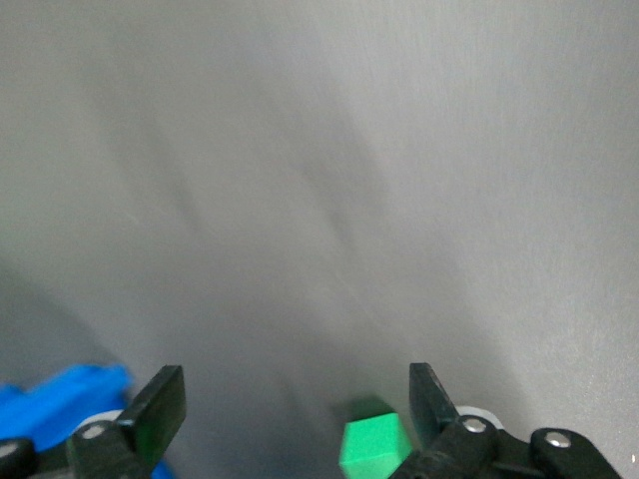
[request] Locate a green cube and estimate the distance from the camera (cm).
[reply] (372, 443), 24 centimetres
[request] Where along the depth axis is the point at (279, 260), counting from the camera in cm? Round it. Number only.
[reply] 25
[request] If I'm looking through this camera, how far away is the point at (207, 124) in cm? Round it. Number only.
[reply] 24
